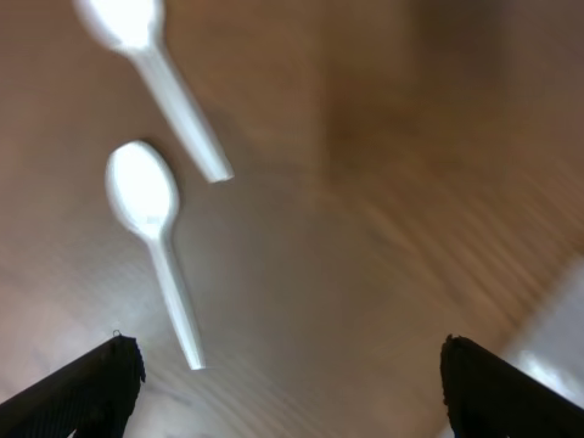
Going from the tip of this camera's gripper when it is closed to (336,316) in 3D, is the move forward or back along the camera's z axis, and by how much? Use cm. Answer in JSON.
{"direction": "forward", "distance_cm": 20.4}

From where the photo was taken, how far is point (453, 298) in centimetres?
30.5

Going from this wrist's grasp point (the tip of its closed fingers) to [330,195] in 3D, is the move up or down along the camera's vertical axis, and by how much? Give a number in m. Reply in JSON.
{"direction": "up", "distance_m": 0.051}

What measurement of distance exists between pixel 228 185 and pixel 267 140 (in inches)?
1.70

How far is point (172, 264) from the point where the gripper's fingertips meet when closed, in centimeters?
21.0

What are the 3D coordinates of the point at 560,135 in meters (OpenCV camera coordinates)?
(0.206, -0.064, 0.303)

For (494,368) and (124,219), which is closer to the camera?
(494,368)

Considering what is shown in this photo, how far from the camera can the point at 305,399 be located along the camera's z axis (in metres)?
0.30

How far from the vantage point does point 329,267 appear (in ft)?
0.97

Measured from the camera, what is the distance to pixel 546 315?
31.2 centimetres

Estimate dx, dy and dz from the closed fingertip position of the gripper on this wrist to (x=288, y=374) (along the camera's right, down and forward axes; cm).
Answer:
(0.0, 8.4, 20.4)

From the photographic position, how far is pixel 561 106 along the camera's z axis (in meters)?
0.30

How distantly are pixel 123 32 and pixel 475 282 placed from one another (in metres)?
0.32

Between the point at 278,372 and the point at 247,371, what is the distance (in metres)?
0.02

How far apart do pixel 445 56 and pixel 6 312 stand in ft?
1.22

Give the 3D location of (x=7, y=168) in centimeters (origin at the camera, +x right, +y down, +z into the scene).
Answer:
(-20.0, -3.6, 27.4)

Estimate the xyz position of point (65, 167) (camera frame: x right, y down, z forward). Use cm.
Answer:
(-16.1, -3.7, 27.7)

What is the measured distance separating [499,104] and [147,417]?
355mm

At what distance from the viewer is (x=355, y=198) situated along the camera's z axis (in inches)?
11.59

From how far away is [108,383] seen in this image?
3.20 inches

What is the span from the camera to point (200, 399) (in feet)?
0.97

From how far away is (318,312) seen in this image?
298 mm

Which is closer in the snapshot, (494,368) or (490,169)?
(494,368)

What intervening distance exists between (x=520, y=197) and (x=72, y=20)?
35.2 centimetres

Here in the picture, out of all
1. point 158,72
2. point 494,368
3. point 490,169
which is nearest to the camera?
point 494,368

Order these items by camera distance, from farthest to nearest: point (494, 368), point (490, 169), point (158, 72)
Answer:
point (490, 169)
point (158, 72)
point (494, 368)

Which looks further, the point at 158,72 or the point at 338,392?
the point at 338,392
